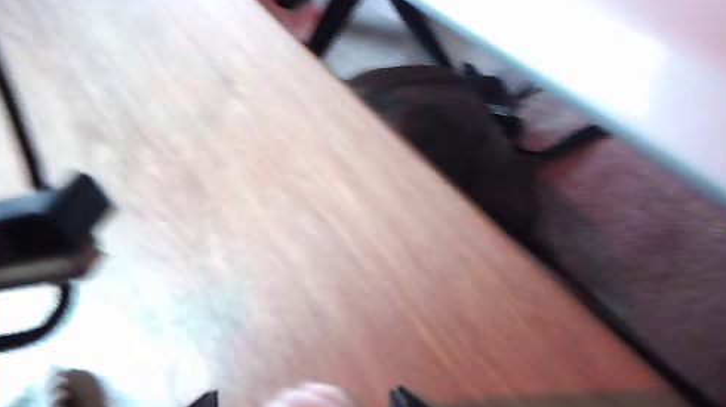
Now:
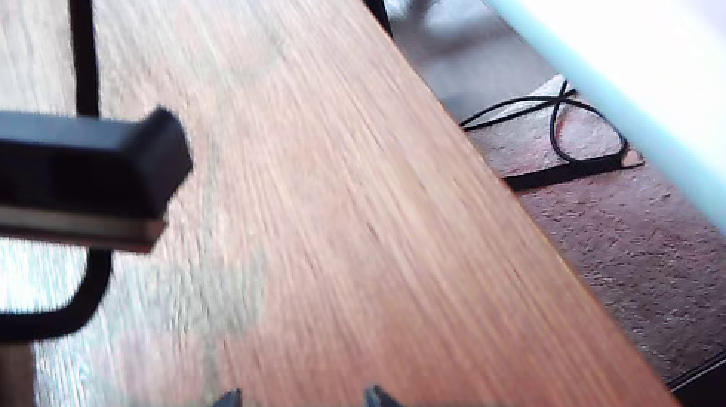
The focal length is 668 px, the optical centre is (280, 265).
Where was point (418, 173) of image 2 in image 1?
[347, 160]
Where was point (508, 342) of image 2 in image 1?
[430, 278]
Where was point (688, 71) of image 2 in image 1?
[536, 9]
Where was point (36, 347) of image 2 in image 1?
[104, 382]
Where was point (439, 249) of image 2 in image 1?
[370, 217]
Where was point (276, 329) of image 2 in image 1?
[265, 318]
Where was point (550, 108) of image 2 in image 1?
hidden
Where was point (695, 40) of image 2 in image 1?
out of view
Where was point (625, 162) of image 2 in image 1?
hidden
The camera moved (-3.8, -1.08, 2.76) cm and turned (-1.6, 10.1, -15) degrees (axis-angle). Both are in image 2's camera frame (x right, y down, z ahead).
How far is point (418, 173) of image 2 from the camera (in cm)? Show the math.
Same point in image 1: (347, 160)
Lens distortion: small
Without the rotation = (347, 160) rotated by (1.6, -10.1, 15) degrees = (258, 147)
Disparity in x = 258 - 418 = -160 px
Pixels from centre = 258 - 280 = -22 px
Depth = (focal length * move right - pixels from centre * move ahead) / disparity = (668 * (-3.8) - (-22) * 2.76) / (-160) = (-2538.4 - (-60.72)) / (-160) = -2477.68 / (-160) = 15.5 cm
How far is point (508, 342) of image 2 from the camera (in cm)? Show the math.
Same point in image 1: (430, 278)
Lens distortion: small
Without the rotation = (430, 278) rotated by (1.6, -10.1, 15) degrees = (305, 282)
Disparity in x = 305 - 508 = -203 px
Pixels from centre = 305 - 280 = 25 px
Depth = (focal length * move right - pixels from centre * move ahead) / disparity = (668 * (-3.8) - 25 * 2.76) / (-203) = (-2538.4 - 69) / (-203) = -2607.4 / (-203) = 12.8 cm
